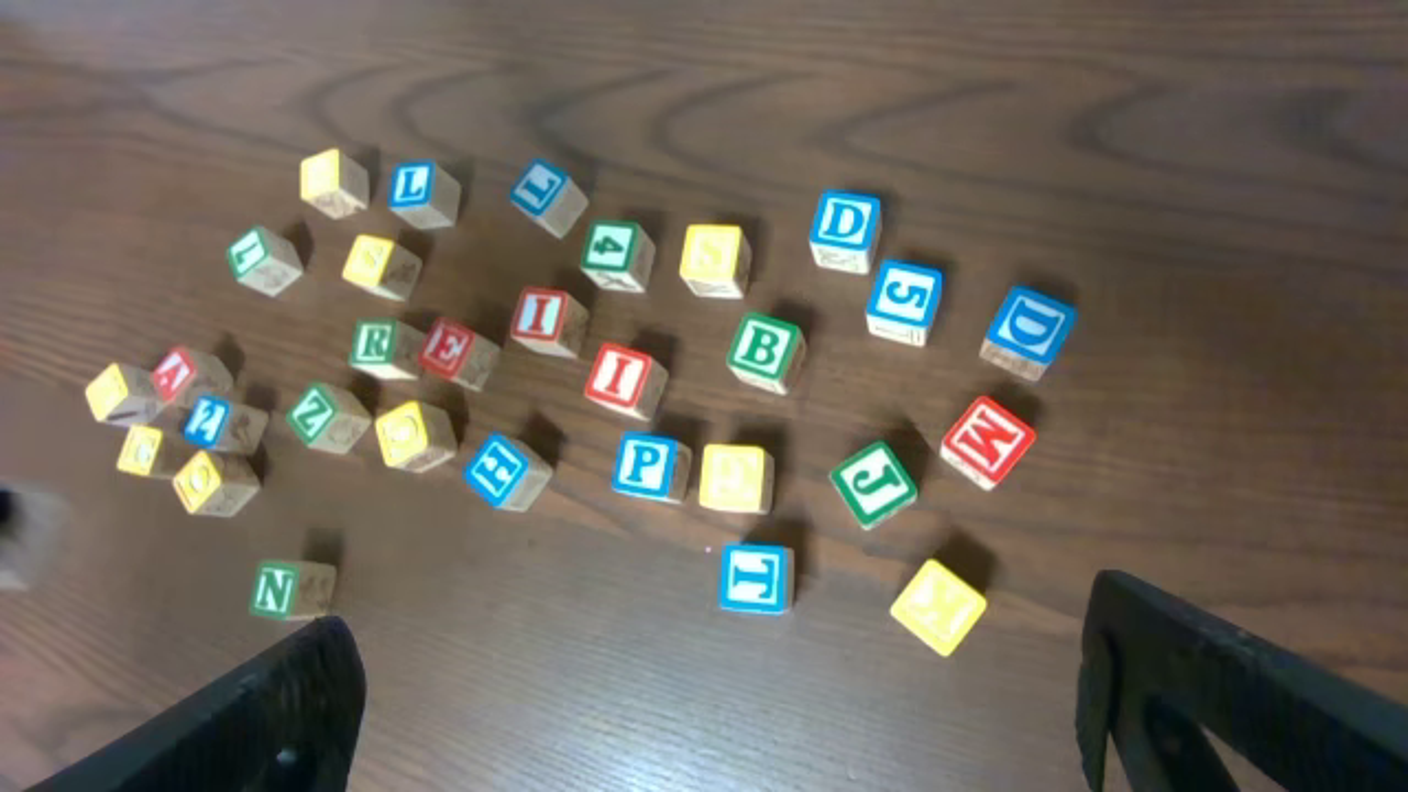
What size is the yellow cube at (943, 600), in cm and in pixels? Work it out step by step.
Physical span ~ 3.0 cm
Edges: (918, 634), (960, 578)
Span in pixels = sqrt((960 - 918)**2 + (634 - 578)**2) = 70 px
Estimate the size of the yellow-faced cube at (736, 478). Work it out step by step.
Physical span ~ 3.3 cm
Edges: (703, 476), (771, 481)
Span in pixels = sqrt((771 - 703)**2 + (481 - 476)**2) = 68 px
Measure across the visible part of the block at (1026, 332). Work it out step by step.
Physical span ~ 3.0 cm
Edges: (995, 317), (1058, 348)
Span in pixels = sqrt((1058 - 995)**2 + (348 - 317)**2) = 70 px
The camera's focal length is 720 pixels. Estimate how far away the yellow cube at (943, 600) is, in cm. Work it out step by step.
Depth = focal length * physical span / span in pixels = 720 * 3.0 / 70 = 30.9 cm
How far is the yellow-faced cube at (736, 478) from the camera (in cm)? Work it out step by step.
Depth = focal length * physical span / span in pixels = 720 * 3.3 / 68 = 34.9 cm
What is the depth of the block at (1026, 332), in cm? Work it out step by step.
Depth = focal length * physical span / span in pixels = 720 * 3.0 / 70 = 30.9 cm
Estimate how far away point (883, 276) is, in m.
0.348
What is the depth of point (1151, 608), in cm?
8.0
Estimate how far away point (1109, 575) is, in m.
0.090
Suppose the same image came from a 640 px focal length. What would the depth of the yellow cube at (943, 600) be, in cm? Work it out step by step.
Depth = focal length * physical span / span in pixels = 640 * 3.0 / 70 = 27.4 cm
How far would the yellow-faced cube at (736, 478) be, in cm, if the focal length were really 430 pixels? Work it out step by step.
Depth = focal length * physical span / span in pixels = 430 * 3.3 / 68 = 20.9 cm
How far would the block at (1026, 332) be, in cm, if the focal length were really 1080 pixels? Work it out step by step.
Depth = focal length * physical span / span in pixels = 1080 * 3.0 / 70 = 46.3 cm
